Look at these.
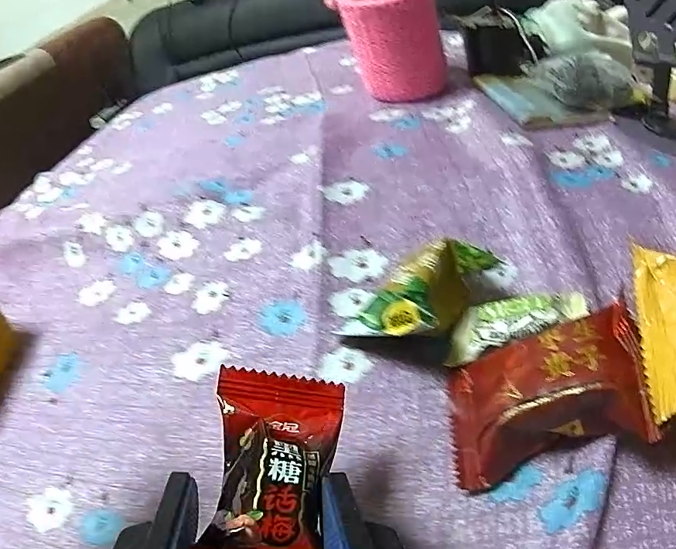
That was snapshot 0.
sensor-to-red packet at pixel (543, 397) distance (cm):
12.5
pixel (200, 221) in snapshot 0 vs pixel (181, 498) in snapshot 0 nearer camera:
pixel (181, 498) in snapshot 0
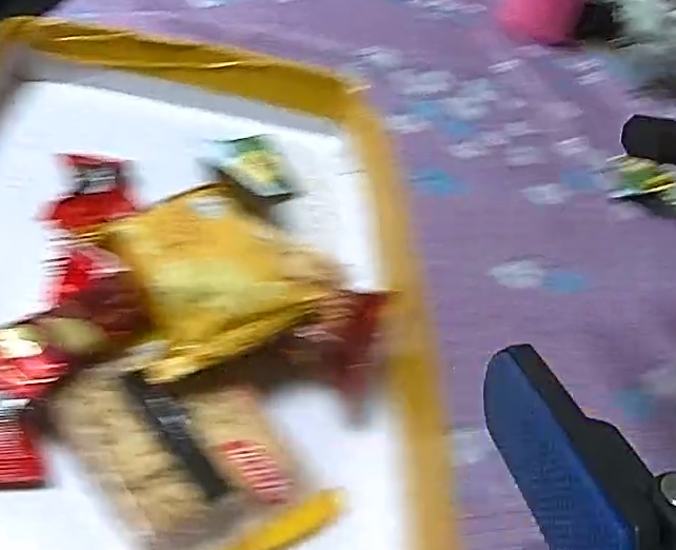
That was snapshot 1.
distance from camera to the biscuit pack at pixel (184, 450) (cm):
20.7
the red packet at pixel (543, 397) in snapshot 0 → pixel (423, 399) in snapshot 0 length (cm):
5.2
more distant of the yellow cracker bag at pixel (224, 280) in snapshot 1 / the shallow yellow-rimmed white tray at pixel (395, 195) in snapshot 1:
shallow yellow-rimmed white tray
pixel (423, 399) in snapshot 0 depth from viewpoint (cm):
16.7
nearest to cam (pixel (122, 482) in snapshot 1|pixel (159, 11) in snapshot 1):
pixel (122, 482) in snapshot 1
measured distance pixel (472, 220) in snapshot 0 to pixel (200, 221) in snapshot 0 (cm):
16.0
